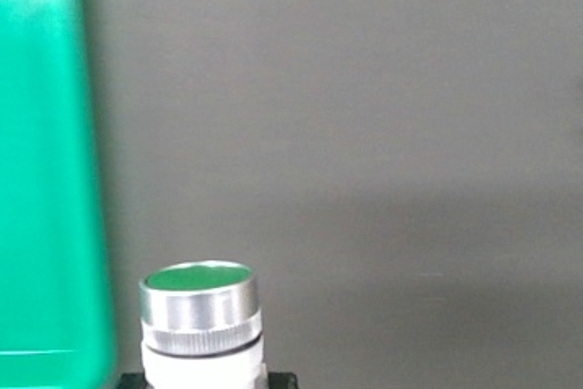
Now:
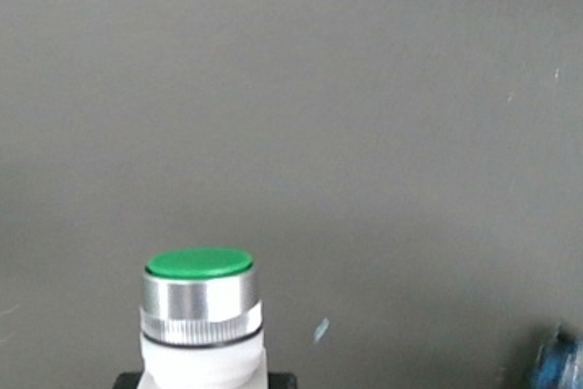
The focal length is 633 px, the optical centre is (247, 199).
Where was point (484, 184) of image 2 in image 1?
out of view
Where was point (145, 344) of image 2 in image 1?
moved
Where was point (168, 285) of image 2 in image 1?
moved
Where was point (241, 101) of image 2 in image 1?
[569, 31]
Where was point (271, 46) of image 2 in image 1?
out of view
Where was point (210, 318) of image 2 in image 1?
moved
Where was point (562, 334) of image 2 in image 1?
out of view
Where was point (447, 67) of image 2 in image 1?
out of view
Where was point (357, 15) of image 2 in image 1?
out of view
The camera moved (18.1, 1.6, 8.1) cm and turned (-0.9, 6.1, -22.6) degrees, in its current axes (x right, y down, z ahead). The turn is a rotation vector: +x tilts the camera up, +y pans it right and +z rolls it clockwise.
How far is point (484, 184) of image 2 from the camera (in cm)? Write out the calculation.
In image 1: out of view, so can't triangulate
Depth by eye ≈ 32.2 cm
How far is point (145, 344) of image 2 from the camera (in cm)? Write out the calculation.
In image 1: it moved, so can't triangulate
Depth by eye ≈ 14.4 cm
